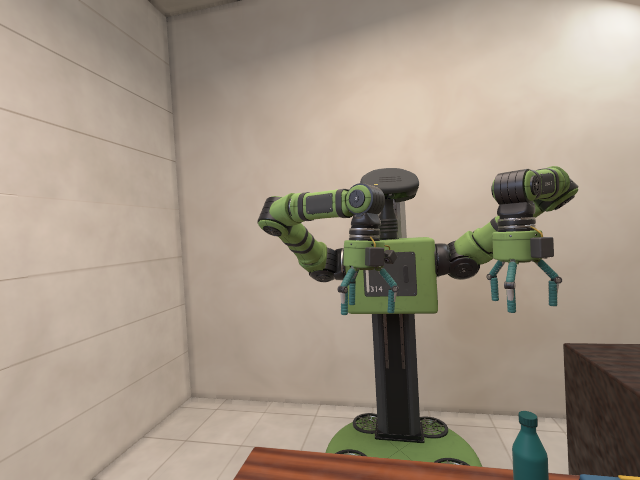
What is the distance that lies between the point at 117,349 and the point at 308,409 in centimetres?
105.2

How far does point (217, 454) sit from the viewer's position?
156.2 cm

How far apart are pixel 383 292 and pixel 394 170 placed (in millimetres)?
377

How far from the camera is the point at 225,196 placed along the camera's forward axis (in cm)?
205.0

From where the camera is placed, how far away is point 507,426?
165.0 cm

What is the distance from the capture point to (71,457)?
4.464ft

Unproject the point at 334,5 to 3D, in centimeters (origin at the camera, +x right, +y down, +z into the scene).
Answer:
(8.1, -130.4, 186.8)

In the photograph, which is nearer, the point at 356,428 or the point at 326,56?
the point at 356,428

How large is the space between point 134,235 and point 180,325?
2.137 feet

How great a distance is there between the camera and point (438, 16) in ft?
5.752

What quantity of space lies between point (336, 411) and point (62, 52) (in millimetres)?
2155

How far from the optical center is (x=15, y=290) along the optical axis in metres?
1.193

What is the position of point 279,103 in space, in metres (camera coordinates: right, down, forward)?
(-0.236, -0.794, 1.956)

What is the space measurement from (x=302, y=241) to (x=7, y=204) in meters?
1.086

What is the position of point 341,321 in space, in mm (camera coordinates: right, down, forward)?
(123, 465, 1918)

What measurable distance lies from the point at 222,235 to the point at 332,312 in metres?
0.815

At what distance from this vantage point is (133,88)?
5.893 ft

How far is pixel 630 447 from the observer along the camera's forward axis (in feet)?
2.912

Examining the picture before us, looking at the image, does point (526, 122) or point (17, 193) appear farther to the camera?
point (526, 122)

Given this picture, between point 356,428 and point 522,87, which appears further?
point 522,87

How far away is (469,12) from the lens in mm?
1721
